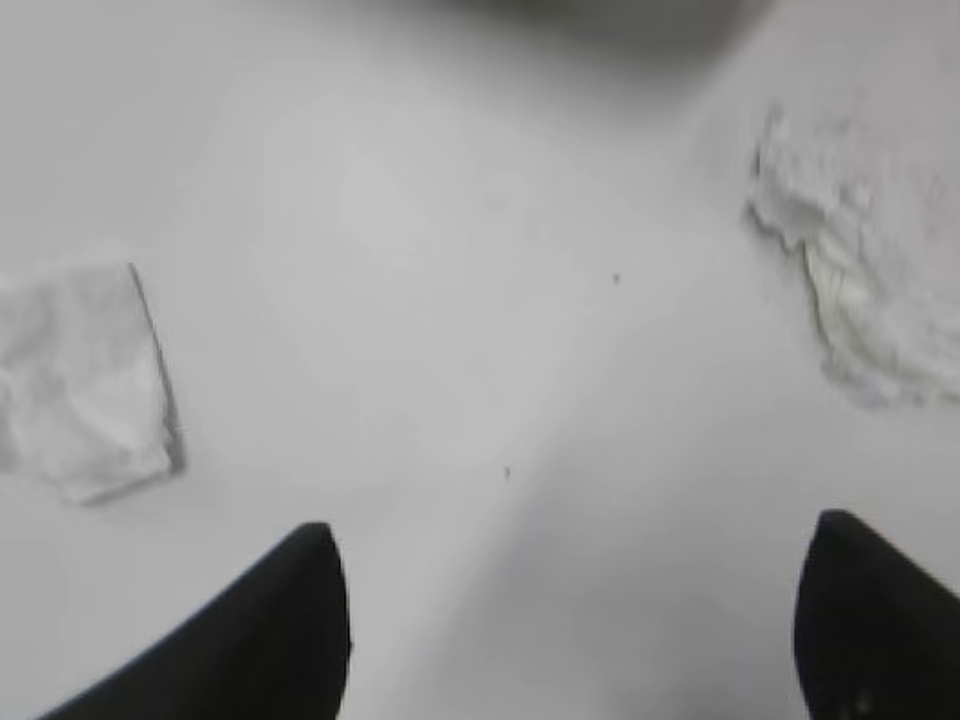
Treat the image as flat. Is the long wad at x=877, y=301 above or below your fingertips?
above
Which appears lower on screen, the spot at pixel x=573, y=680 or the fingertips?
the spot at pixel x=573, y=680
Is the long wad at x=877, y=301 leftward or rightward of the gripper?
right
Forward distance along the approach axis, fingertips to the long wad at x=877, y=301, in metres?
0.146 m
